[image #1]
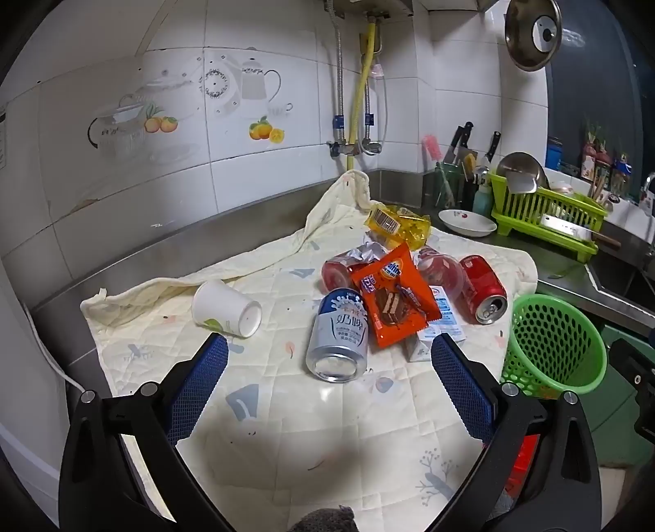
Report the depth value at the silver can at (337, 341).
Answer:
24.4 centimeters
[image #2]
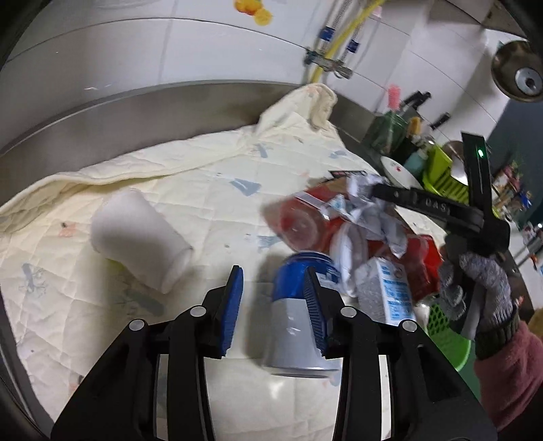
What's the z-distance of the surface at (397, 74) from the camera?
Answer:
53.6 centimeters
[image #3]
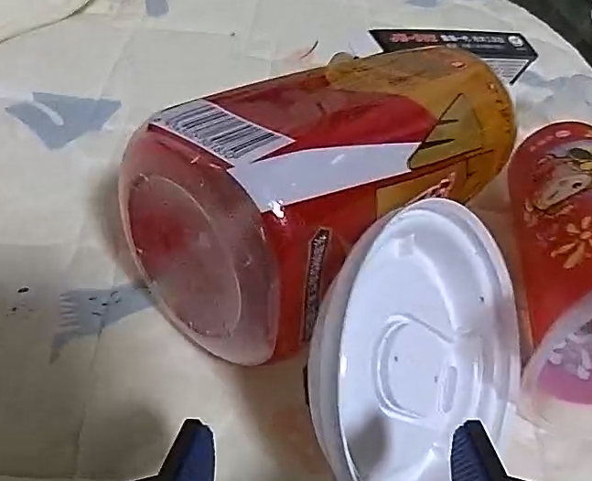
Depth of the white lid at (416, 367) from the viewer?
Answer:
15.4 centimeters
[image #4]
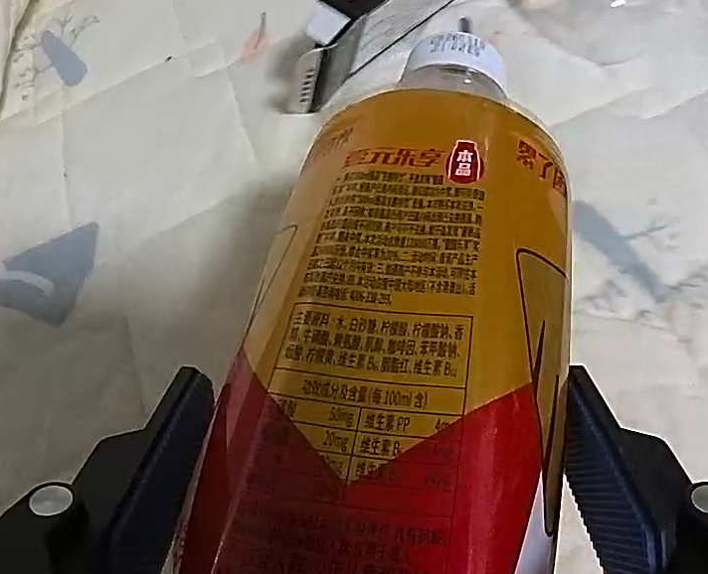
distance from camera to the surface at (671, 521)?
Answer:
7.3 centimeters
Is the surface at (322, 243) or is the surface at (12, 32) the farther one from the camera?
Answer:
The surface at (12, 32)
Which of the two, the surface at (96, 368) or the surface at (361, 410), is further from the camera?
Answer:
The surface at (96, 368)
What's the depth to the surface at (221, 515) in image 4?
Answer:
9.5 centimeters
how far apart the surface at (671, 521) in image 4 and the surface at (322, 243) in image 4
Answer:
7.8 centimeters
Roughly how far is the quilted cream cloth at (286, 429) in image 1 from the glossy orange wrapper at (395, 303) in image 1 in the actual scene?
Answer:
19.0 centimeters
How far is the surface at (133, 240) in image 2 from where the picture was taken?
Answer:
14.2 centimeters
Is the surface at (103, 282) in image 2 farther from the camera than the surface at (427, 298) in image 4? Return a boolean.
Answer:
True
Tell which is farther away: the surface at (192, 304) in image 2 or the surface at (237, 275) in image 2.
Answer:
The surface at (192, 304) in image 2
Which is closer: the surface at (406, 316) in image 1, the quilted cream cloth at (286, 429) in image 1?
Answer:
The quilted cream cloth at (286, 429) in image 1
